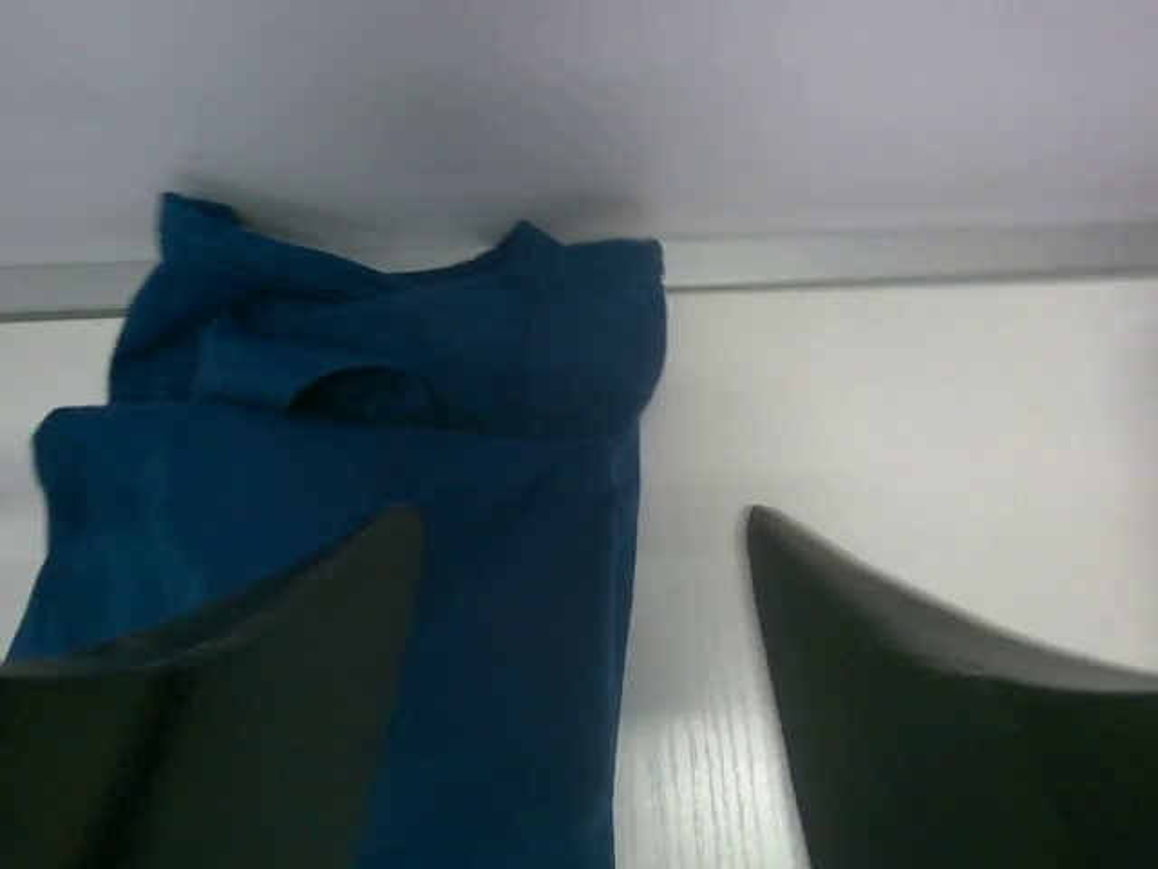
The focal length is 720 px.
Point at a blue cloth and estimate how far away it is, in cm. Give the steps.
Position in the image: (299, 390)
Opposite edges: (47, 506), (633, 564)
Apparent size = √((633 − 47)² + (564 − 506)²) = 589 px
Real size ≈ 20.6 cm
Depth = focal length × real size / apparent size = 720 × 20.6 / 589 = 25.2 cm
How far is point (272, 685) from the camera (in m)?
0.08
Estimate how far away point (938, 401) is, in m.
0.30
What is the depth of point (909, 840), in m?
0.08
